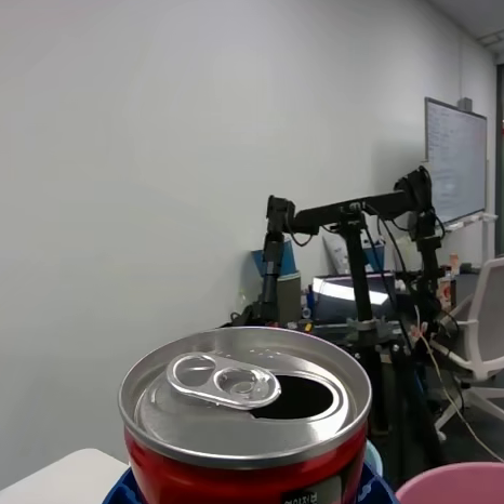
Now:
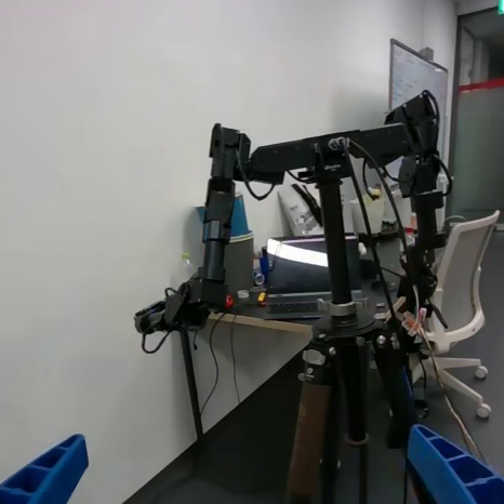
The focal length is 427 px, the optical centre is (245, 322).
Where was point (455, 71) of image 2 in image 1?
[498, 116]
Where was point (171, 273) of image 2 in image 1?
[229, 307]
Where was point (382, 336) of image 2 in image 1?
[396, 345]
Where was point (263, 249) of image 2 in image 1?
[309, 286]
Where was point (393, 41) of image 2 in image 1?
[427, 99]
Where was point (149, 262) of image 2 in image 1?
[212, 298]
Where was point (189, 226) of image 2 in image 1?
[245, 268]
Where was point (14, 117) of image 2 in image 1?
[114, 186]
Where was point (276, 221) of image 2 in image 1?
[321, 261]
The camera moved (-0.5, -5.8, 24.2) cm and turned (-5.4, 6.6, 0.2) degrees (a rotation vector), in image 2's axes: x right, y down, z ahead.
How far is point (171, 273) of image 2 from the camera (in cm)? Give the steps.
Same point in image 1: (229, 307)
Lens distortion: small
With the camera's turn undone = (229, 307) rotated by (5.4, -6.6, -0.2) degrees = (179, 266)
Shift in x = 179 − 171 = 8 px, too small to triangulate
Estimated depth ≈ 168.0 cm
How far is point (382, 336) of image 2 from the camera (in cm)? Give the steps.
Same point in image 1: (396, 345)
Lens distortion: small
With the camera's turn undone = (396, 345) rotated by (5.4, -6.6, -0.2) degrees = (343, 304)
Shift in x = 343 − 382 = -39 px
Pixels from centre = 343 − 245 = 98 px
Depth = (focal length × move right − pixels from centre × move ahead) ÷ shift = (427 × (-0.5) − 98 × 24.2) ÷ (-39) = (-213.5 − 2371.6) ÷ (-39) = -2585.1 ÷ (-39) = 66.3 cm
